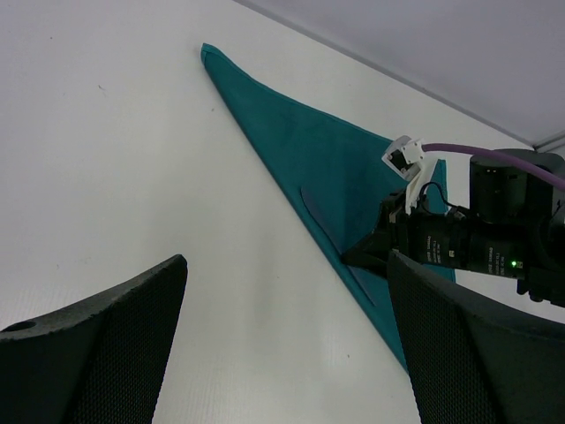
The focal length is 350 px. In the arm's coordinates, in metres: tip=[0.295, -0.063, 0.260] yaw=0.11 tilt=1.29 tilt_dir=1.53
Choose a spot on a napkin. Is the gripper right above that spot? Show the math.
Napkin: pixel (309, 159)
Spot straight below the gripper: (175, 311)
Gap right in the picture ~ 0.163 m
Gap up in the picture ~ 0.217 m
Picture right, in the arm's axes = (cos(yaw), sin(yaw)) = (cos(0.11), sin(0.11)) = (0.994, 0.110)
Picture up, in the arm's axes = (-sin(yaw), cos(yaw)) = (-0.110, 0.994)
Move = gap right * picture right + gap up * picture up = 0.163 * (0.994, 0.110) + 0.217 * (-0.110, 0.994) = (0.138, 0.234) m
Target = tip + move = (0.295, -0.063) + (0.138, 0.234) = (0.433, 0.171) m
Distance to move = sqrt(0.138**2 + 0.234**2) = 0.272 m
Lined up (within 0.02 m)? 0.272 >= 0.02, so no
